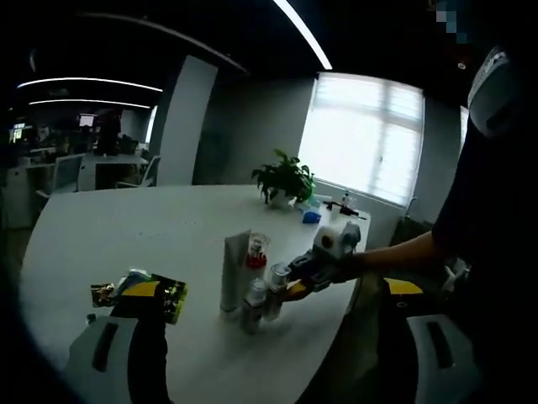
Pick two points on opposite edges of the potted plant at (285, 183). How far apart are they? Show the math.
Actual size ≈ 33.5 cm
Opposite edges: (267, 164), (302, 201)
Size in pixels = √((302 - 267)² + (201 - 164)²) = 51 px
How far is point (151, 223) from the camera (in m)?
0.546
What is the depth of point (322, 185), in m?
2.523
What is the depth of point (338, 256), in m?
0.301
